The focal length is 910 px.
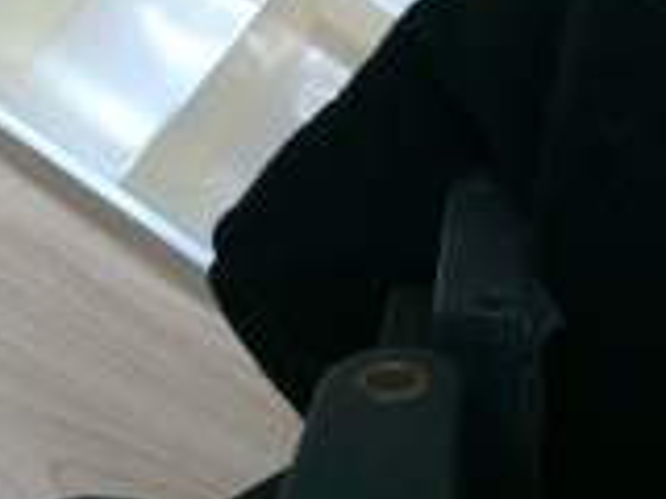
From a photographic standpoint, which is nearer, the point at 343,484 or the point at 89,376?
the point at 343,484

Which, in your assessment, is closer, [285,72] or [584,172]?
[584,172]

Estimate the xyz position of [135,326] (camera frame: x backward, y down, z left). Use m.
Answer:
(-0.253, 0.019, 0.050)

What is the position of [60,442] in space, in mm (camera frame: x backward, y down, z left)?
(-253, 49, 67)

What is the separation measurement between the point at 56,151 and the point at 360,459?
13.1 cm

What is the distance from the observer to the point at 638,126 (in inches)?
2.86

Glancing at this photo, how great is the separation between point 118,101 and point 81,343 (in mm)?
65

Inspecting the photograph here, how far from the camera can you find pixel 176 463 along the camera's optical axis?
249mm

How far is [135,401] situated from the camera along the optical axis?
0.252 m

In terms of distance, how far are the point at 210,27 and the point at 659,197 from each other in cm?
20.3

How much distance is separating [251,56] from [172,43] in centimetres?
4.2

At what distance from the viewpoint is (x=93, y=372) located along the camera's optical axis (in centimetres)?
25.4

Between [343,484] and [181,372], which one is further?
[181,372]

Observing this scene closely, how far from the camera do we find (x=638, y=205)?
75 mm

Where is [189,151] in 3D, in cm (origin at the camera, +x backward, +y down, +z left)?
(-23.3, -2.5, 3.4)

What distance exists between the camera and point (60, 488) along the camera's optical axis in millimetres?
252

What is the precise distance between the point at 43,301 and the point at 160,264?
3.1 centimetres

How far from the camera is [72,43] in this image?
262 mm

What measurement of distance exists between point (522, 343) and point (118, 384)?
19.3 centimetres

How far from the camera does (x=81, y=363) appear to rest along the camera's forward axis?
25.4 cm

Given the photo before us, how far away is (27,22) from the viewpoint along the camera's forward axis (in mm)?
248
